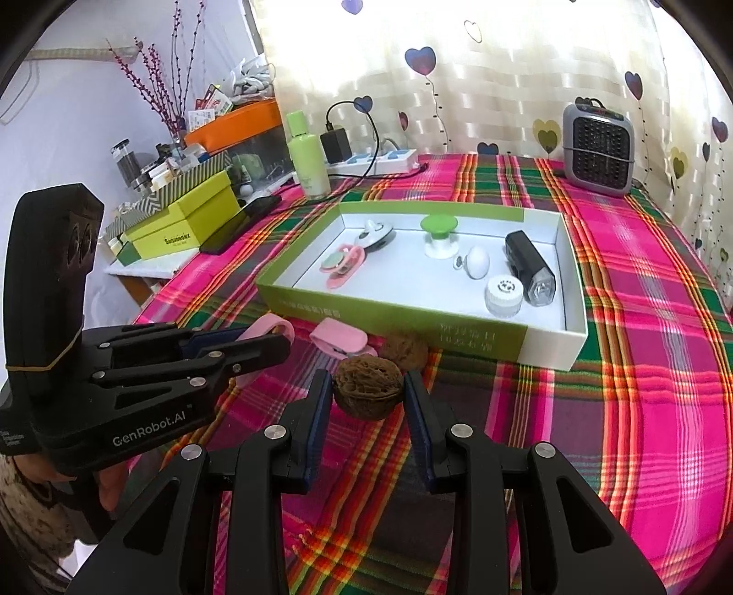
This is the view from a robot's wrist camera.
(1) Please report the distance between the lens and the spot at x=349, y=438.
(A) 5.8 in (B) 11.3 in
Solution: A
(2) In this picture, how far from the camera is the spot at x=506, y=157?
(A) 56.1 in (B) 37.6 in (C) 16.9 in (D) 25.3 in
Solution: C
(3) How far away does the spot at x=311, y=204 sit from the point where this was shot?
(A) 16.5 in (B) 10.3 in
Solution: A
(4) Tell me the distance between the camera and the spot at x=329, y=488.
(A) 10.4 in (B) 1.2 in (C) 2.4 in (D) 5.0 in
Solution: D
(5) If you stretched a string from the spot at x=353, y=469 straight to the spot at x=311, y=204, how long would it be?
(A) 9.8 in (B) 15.2 in
Solution: B
